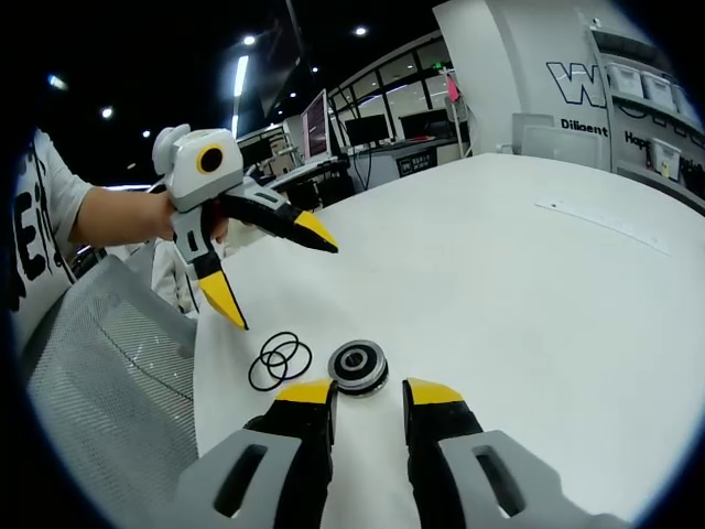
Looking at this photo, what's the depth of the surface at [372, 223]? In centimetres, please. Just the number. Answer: 41.9
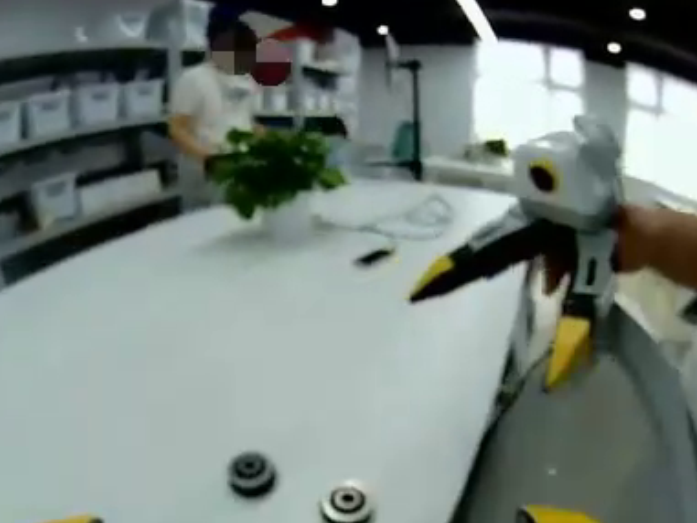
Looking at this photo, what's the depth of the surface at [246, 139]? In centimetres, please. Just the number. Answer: 96.3
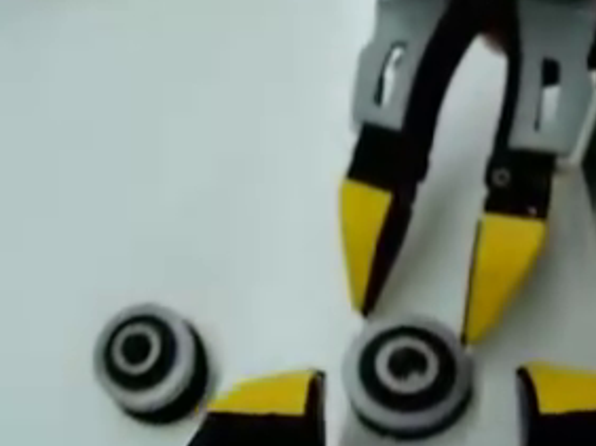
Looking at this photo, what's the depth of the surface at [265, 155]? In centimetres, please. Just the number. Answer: 24.0
